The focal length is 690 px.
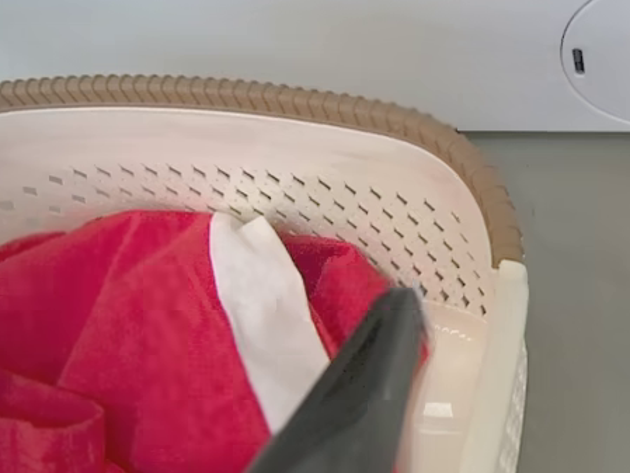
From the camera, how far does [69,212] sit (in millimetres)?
360

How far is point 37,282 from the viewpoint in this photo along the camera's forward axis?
1.083ft

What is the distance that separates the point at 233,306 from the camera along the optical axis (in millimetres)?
297

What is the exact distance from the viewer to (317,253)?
31.7 centimetres

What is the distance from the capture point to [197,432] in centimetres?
30.0
